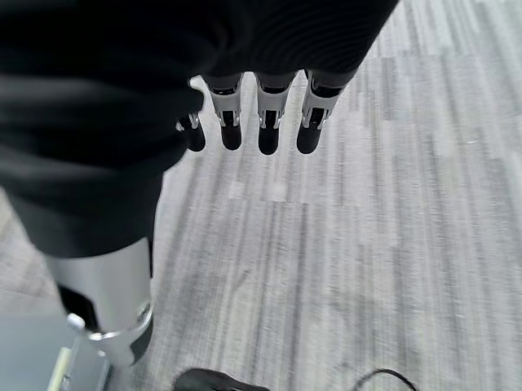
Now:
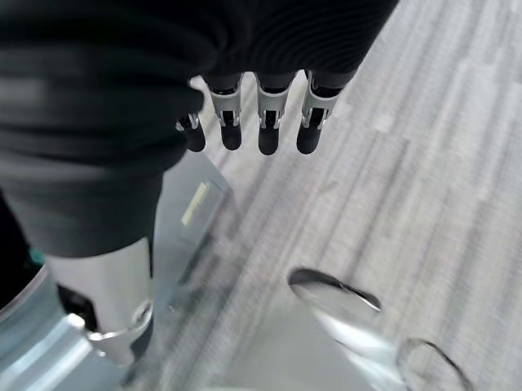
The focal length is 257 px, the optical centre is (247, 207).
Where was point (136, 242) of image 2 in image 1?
on the gripper
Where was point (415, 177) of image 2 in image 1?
[324, 241]
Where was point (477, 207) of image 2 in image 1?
[393, 256]
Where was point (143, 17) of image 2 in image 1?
on the gripper
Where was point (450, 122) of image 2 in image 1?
[338, 175]
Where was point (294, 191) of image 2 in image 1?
[204, 297]
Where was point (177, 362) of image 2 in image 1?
out of view
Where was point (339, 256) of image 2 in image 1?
[274, 362]
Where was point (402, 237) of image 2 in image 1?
[333, 314]
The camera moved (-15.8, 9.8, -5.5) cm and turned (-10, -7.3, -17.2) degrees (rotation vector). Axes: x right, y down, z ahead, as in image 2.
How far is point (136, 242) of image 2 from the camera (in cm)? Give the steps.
Same point in image 1: it moves with the camera, so can't triangulate
Depth by eye ≈ 6.0 cm
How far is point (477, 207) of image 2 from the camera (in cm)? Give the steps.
Same point in image 1: (393, 256)
Lens distortion: small
Corrected for the turn = (393, 256) rotated by (10, 7.3, 17.2) degrees = (417, 261)
Shift in x = 417 - 477 = -60 px
Pixels from centre = 417 - 247 = 170 px
Depth = (focal length * move right - pixels from centre * move ahead) / shift = (257 * (-15.8) - 170 * (-5.5)) / (-60) = (-4060.6 - (-935)) / (-60) = -3125.6 / (-60) = 52.1 cm
